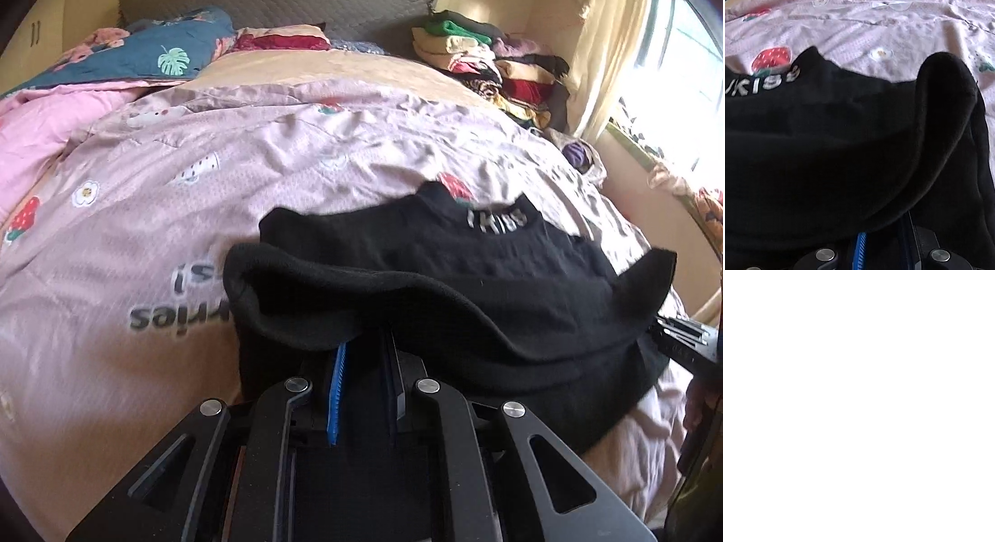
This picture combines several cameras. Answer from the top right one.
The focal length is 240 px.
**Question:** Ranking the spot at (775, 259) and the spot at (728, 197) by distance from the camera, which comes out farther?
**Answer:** spot at (728, 197)

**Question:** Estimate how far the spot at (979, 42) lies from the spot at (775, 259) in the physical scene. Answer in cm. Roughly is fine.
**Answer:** 37

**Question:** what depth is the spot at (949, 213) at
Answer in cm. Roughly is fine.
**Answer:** 11

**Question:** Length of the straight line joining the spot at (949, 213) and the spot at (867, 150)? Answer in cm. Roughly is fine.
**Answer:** 6

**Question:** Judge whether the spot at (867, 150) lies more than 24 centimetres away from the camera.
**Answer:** no

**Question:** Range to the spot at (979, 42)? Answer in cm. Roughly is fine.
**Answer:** 31

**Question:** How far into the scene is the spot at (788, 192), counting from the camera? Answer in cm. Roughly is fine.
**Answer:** 14

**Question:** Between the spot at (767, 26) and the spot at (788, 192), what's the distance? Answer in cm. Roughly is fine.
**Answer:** 37

